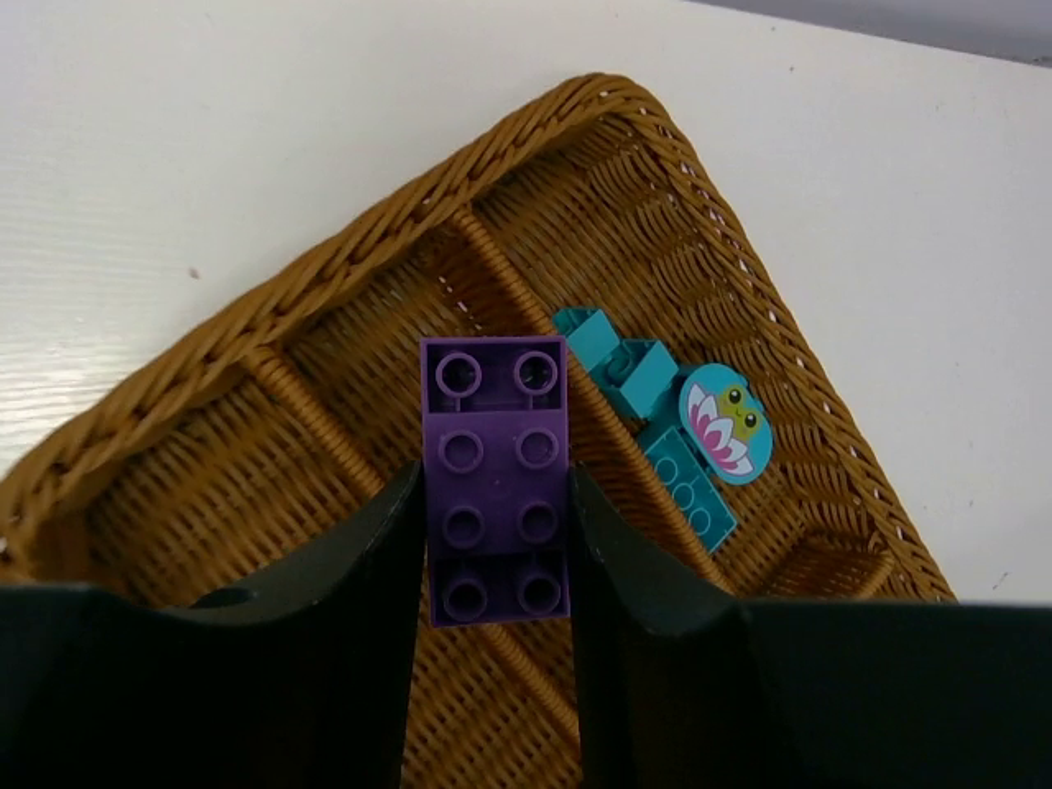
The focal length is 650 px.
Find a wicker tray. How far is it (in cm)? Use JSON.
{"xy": [224, 456], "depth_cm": 24.3}
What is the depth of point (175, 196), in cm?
24.9
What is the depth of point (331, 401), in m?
0.261
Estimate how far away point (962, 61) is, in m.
0.420
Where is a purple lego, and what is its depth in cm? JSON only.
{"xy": [495, 390], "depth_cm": 14.3}
